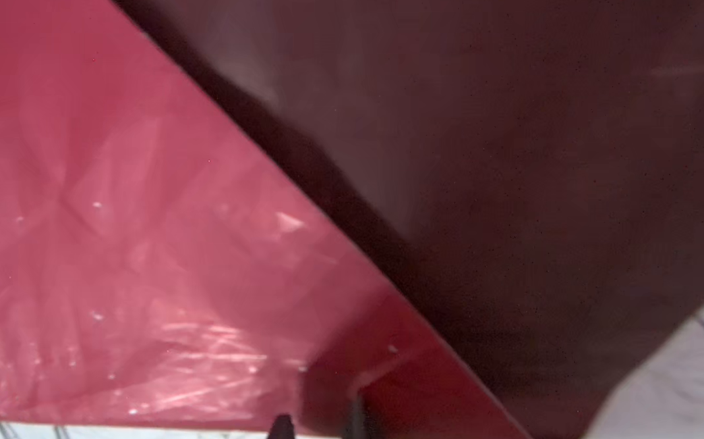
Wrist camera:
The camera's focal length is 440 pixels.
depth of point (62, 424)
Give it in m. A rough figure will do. About 0.12 m
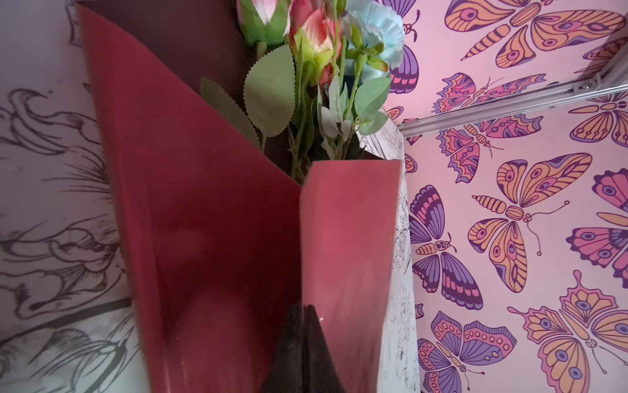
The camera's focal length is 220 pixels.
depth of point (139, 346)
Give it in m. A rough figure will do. About 0.11 m
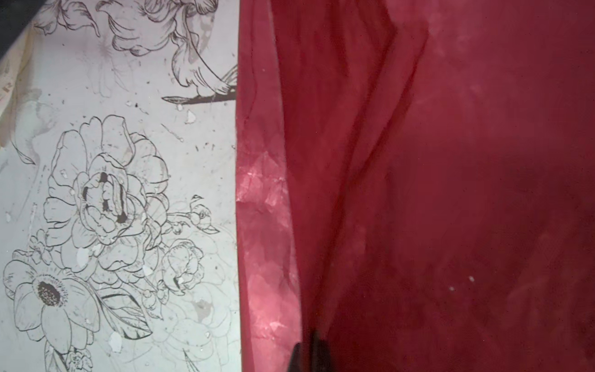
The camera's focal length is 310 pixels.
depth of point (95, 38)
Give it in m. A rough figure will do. About 0.21 m
